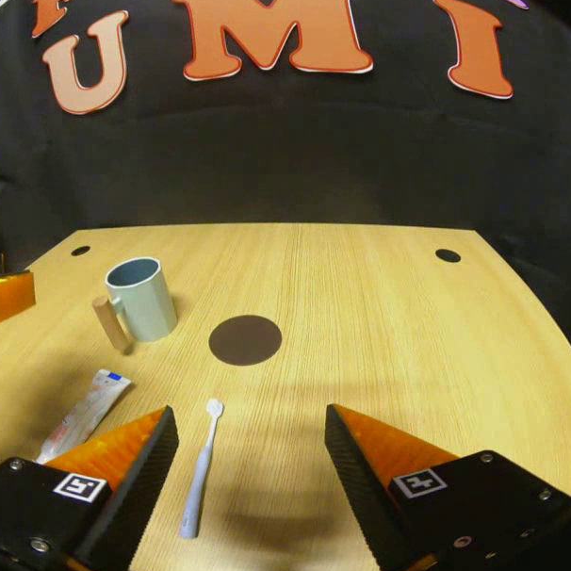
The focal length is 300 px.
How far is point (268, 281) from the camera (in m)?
0.501
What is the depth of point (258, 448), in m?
0.251
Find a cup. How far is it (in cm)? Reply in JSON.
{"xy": [136, 301], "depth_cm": 35.5}
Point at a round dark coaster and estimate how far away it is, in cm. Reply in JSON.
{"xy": [245, 339], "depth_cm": 38.9}
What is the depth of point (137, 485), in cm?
7.9
